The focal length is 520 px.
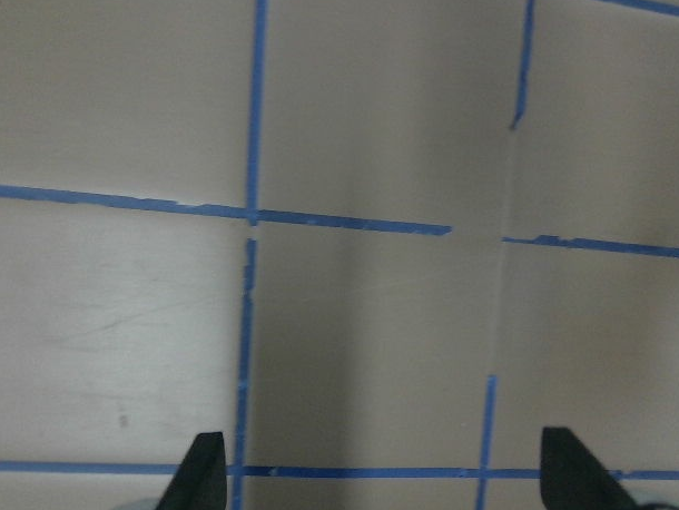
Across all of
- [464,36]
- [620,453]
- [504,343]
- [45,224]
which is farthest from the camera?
[620,453]

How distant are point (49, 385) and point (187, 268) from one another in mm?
155

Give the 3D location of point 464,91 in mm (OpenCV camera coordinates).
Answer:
(116, -151, 478)

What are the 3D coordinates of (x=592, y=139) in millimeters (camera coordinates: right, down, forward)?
(247, -113, 503)

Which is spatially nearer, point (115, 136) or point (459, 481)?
point (115, 136)

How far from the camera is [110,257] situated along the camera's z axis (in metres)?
0.442

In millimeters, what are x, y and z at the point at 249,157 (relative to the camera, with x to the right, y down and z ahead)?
(-79, -85, 453)

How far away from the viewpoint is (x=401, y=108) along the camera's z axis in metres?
0.470

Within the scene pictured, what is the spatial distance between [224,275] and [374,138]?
183mm

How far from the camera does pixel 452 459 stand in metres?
0.512

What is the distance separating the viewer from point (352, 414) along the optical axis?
1.610ft

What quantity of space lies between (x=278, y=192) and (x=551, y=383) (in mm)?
332

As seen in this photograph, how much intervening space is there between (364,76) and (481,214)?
16.8cm

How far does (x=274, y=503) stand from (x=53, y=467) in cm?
19.9

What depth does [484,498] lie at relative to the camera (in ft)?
1.711

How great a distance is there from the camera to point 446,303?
0.495 meters

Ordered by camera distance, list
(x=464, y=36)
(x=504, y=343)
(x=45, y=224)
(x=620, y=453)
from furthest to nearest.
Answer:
(x=620, y=453), (x=504, y=343), (x=464, y=36), (x=45, y=224)

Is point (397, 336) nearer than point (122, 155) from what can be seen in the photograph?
No

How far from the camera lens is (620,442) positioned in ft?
1.774

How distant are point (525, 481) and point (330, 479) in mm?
203

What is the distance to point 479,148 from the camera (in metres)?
0.486

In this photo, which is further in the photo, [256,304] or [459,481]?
[459,481]

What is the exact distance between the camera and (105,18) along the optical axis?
1.388 feet
